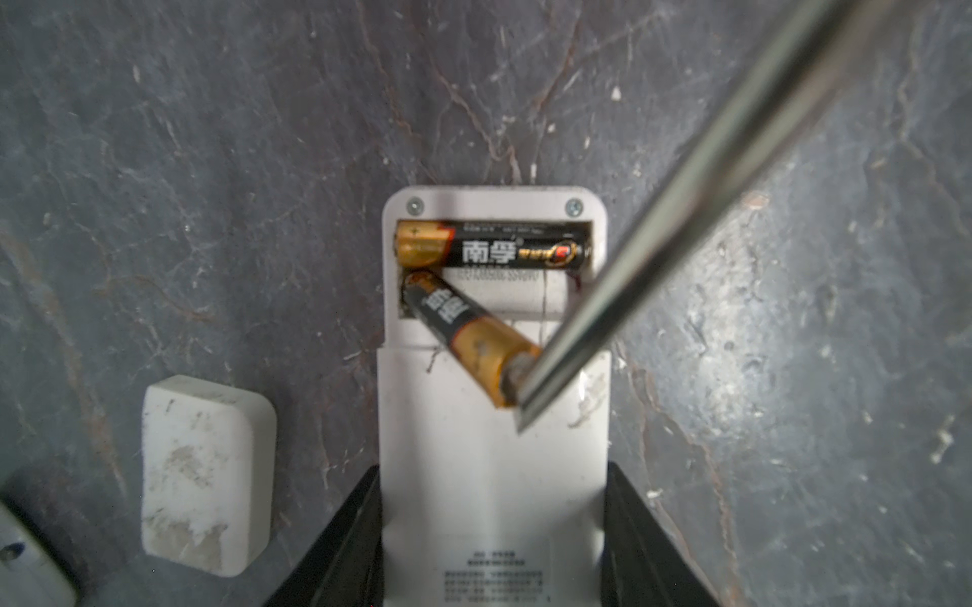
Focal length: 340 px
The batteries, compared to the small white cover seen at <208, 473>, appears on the right side in the image.
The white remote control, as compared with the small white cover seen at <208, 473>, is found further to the right in the image.
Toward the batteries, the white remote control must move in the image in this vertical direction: up.
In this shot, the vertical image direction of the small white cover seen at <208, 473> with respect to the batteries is down.
